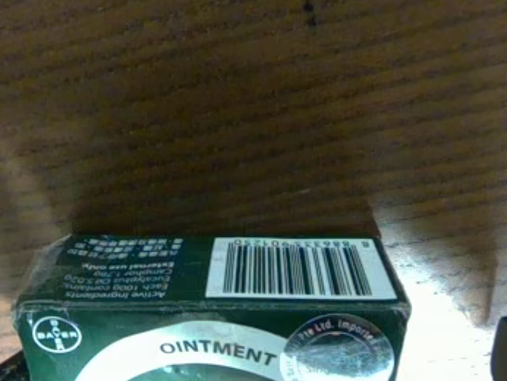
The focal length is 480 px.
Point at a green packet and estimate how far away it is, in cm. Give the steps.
Position in the image: (213, 345)
Opposite edges: (24, 349), (400, 349)
Span in the image = 400 - 24 = 376 px
Real span ~ 6.1 cm
Depth = focal length * real span / span in the image = 480 * 6.1 / 376 = 7.8 cm
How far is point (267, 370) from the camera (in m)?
0.08
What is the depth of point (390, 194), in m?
0.09
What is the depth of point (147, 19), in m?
0.08
